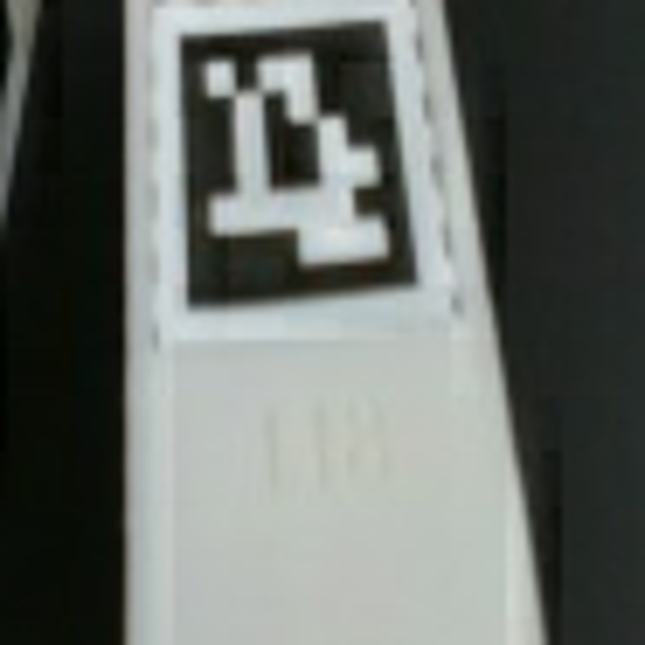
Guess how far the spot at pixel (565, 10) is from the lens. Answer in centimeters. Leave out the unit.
18.3

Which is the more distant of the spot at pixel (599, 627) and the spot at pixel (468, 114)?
spot at pixel (468, 114)

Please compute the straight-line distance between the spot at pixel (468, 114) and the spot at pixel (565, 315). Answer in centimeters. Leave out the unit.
2.6

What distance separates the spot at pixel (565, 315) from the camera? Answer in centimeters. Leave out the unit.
16.0

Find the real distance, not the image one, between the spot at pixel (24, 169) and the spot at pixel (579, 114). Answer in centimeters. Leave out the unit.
8.6

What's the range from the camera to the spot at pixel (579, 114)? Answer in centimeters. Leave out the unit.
17.5

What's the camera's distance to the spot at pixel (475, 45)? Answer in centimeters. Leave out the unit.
17.9

